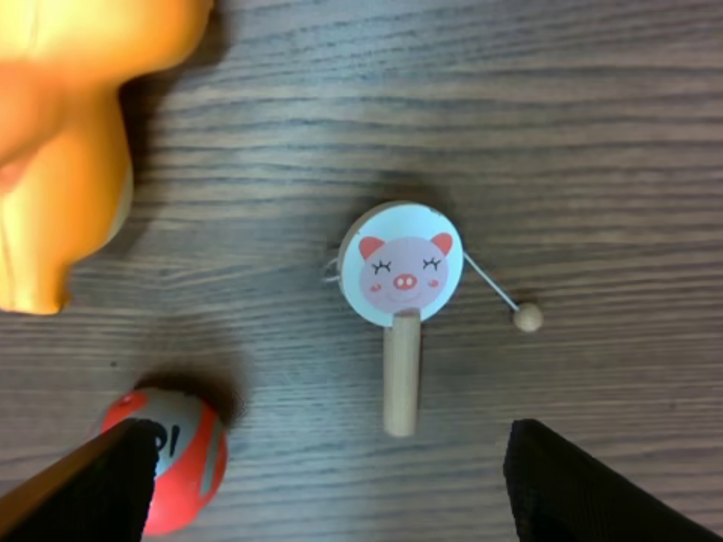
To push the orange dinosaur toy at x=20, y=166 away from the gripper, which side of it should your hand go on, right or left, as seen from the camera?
Right.
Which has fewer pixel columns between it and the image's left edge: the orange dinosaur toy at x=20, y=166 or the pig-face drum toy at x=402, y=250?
The orange dinosaur toy.
